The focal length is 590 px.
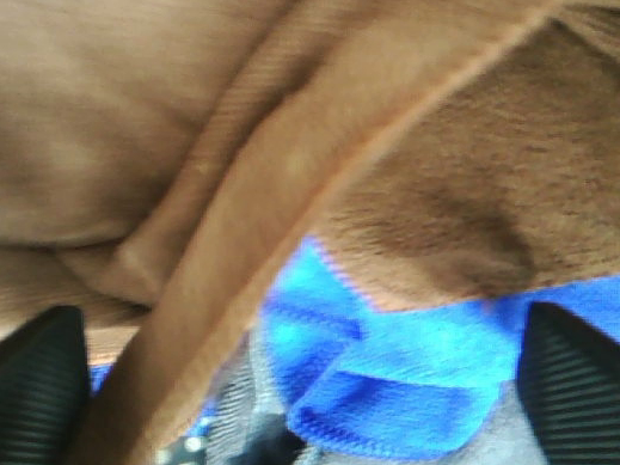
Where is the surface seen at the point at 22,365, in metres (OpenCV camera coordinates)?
(-0.041, 0.019, 0.086)

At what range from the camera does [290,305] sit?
149 millimetres

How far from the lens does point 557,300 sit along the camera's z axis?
0.127 meters

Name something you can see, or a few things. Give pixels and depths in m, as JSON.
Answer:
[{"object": "blue cloth", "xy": [400, 374], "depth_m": 0.156}, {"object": "grey cloth", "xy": [270, 457], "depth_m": 0.189}, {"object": "brown towel", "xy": [282, 87], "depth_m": 0.104}]

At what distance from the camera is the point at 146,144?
124 mm

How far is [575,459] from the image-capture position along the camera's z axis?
0.290ft

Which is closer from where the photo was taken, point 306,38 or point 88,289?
point 306,38

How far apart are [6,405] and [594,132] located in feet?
0.345

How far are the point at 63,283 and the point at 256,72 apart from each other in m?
0.074

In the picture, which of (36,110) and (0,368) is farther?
(36,110)

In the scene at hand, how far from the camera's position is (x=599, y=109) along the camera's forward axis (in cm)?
10.7

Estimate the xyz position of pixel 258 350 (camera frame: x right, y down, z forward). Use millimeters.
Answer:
(-14, 33, 166)

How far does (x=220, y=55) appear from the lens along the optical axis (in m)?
0.110

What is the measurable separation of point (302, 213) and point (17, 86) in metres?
0.068

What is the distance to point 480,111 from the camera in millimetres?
110

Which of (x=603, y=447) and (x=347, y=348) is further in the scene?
(x=347, y=348)

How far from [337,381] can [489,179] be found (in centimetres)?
7.9

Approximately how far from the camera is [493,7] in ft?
0.280
